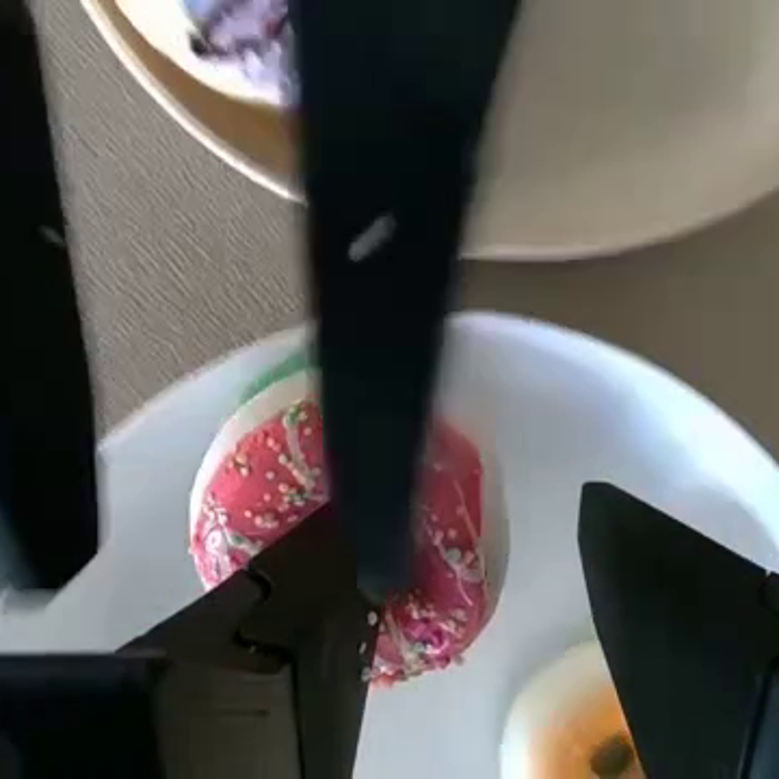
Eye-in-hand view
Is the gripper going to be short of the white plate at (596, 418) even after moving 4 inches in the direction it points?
No
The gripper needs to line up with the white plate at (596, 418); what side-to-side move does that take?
Right: 2.8 centimetres
